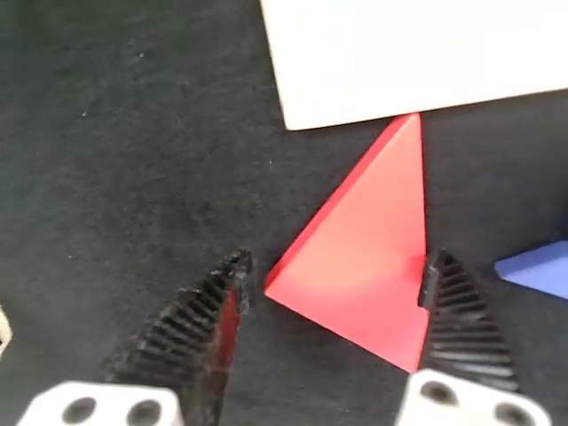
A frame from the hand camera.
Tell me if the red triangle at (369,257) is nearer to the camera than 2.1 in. nope
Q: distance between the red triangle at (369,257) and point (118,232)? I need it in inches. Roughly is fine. 3 in
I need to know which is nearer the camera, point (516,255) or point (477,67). point (477,67)
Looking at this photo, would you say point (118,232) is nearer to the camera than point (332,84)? nope
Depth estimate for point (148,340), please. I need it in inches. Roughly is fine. 4 in
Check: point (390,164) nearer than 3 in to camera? nope
